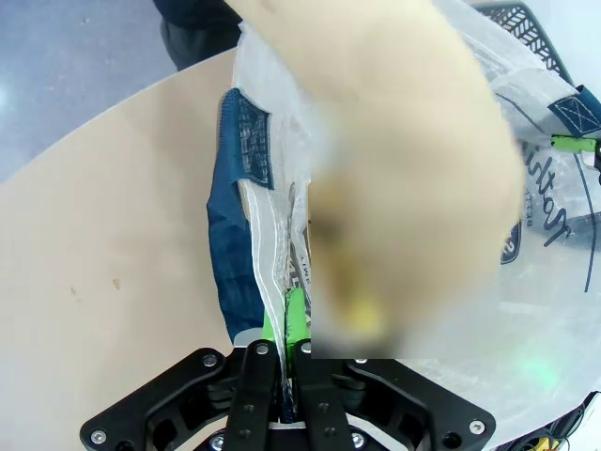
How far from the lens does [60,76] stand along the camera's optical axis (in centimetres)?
112.1

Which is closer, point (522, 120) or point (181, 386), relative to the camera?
point (181, 386)

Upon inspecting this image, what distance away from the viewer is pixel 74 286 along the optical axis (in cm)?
32.9

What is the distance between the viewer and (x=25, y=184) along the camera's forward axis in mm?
320

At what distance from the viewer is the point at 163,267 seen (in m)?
0.355

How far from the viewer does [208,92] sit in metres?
0.377

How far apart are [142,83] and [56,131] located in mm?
419

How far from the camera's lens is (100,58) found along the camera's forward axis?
1168mm

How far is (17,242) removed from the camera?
0.314 metres

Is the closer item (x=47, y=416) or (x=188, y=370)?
(x=188, y=370)

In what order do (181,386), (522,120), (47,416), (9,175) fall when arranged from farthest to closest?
(9,175)
(47,416)
(522,120)
(181,386)

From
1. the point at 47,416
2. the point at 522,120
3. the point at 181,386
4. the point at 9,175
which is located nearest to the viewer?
the point at 181,386

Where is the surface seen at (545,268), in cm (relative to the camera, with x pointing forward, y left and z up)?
(24.3, -21.4, -3.3)

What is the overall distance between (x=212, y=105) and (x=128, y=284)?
0.228 metres

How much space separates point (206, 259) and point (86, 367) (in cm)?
20.2

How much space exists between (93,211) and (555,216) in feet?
1.524

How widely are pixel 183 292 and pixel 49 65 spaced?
149.4 centimetres

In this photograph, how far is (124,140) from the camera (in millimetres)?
352

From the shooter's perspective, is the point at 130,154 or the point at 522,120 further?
the point at 130,154

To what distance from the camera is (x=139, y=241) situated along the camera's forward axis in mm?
350

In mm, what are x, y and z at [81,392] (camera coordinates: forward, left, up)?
(320, 267, -197)

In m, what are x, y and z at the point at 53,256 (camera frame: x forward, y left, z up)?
(0.325, 0.289, -0.031)
